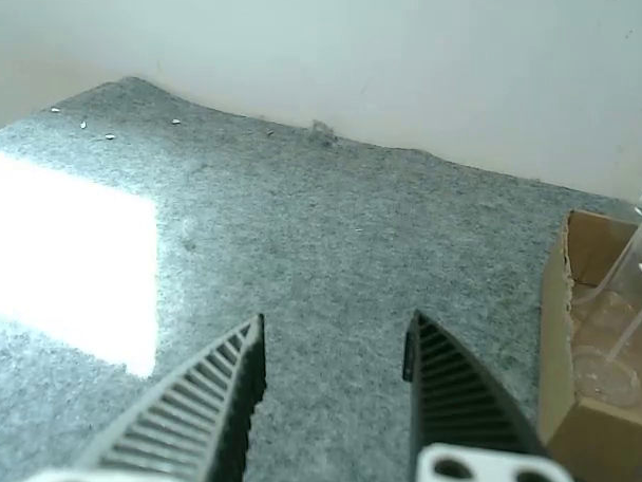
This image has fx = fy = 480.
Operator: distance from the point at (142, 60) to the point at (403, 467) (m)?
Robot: Roughly 0.526 meters in a straight line.
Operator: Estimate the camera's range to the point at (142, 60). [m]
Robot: Looks like 0.562 meters.
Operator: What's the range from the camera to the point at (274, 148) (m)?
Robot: It's 0.483 meters away.
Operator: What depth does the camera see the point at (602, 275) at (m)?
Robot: Roughly 0.327 meters from the viewpoint.
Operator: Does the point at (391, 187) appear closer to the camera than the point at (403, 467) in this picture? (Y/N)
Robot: N
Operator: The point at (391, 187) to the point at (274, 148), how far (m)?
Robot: Roughly 0.131 meters.
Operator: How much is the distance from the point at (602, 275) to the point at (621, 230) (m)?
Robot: Straight line: 0.037 meters.
